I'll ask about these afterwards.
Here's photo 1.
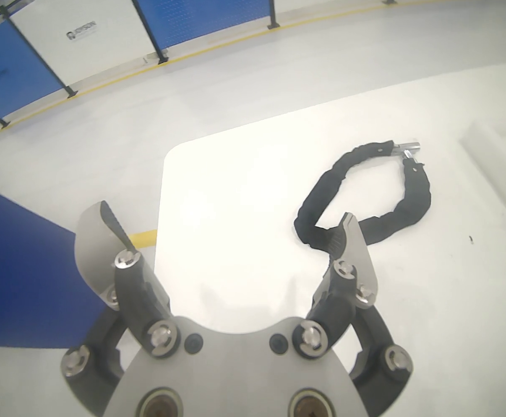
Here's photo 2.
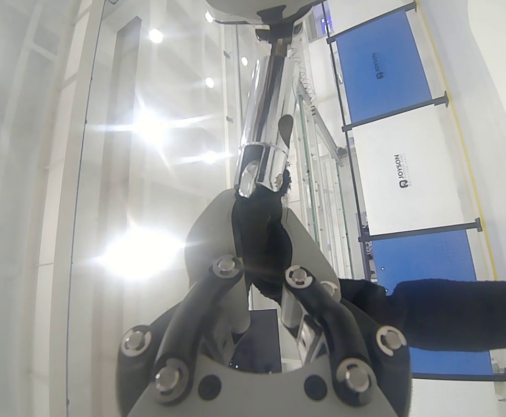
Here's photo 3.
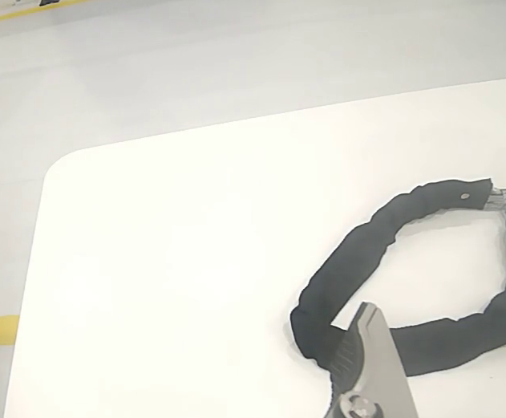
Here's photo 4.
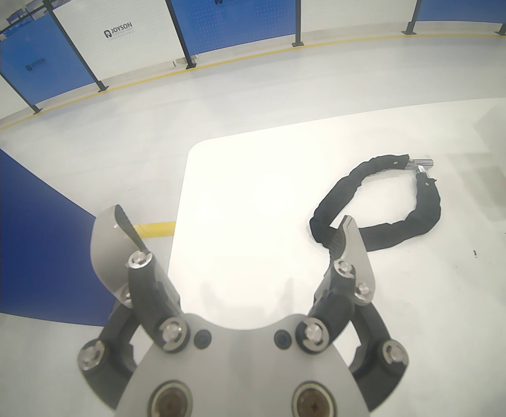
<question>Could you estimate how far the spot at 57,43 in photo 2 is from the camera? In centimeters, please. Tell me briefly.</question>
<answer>Roughly 436.5 cm.</answer>
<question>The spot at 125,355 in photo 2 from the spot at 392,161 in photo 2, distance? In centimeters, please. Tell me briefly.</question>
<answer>Close to 328.8 cm.</answer>
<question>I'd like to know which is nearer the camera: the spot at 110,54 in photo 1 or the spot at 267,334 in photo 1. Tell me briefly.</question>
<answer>Should be the spot at 267,334 in photo 1.</answer>
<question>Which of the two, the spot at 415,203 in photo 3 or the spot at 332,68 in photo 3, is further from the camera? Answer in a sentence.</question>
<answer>That would be the spot at 332,68 in photo 3.</answer>
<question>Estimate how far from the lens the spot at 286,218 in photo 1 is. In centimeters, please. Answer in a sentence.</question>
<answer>Its depth is about 34.5 cm.</answer>
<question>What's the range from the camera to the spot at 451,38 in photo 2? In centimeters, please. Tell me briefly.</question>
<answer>Around 219.0 cm.</answer>
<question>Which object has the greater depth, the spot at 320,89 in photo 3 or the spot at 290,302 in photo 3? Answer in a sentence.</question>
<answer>The spot at 320,89 in photo 3 is further away.</answer>
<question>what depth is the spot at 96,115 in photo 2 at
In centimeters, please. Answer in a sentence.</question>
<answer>It's 444.2 cm away.</answer>
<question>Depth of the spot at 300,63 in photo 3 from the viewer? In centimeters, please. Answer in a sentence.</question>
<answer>I'd estimate 195.1 cm.</answer>
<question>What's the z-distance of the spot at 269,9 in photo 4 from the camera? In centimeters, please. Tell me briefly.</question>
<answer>Roughly 206.5 cm.</answer>
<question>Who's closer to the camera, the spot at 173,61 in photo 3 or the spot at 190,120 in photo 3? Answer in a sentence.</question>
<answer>The closer one is the spot at 190,120 in photo 3.</answer>
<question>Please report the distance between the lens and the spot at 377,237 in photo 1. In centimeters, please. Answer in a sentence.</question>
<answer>I'd say 29.6 cm.</answer>
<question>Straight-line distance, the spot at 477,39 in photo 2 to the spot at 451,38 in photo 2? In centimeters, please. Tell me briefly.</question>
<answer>Around 258.8 cm.</answer>
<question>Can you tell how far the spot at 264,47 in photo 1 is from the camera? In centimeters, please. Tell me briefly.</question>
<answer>About 213.6 cm.</answer>
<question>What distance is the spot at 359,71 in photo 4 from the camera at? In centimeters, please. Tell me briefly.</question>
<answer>182.8 cm or so.</answer>
